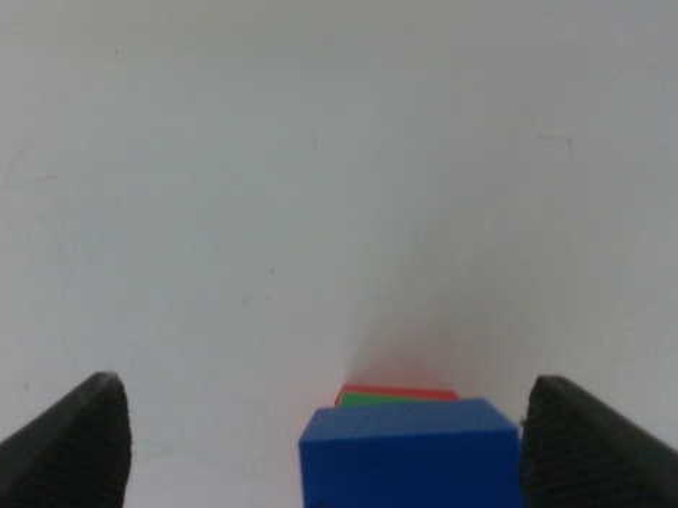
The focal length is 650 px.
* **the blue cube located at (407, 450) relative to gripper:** right: 2.4cm, down: 3.1cm, forward: 3.5cm
